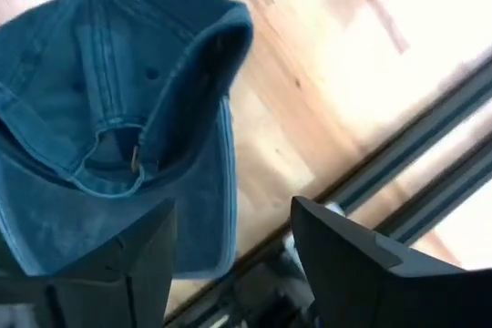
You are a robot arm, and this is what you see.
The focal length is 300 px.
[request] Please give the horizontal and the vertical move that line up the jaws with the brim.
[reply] Left by 12.4 cm / down by 5.7 cm.
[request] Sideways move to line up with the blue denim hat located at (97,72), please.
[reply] Left by 8.9 cm.
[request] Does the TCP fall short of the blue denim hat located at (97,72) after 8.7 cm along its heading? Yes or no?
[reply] Yes.
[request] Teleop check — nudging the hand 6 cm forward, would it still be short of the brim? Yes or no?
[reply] Yes.
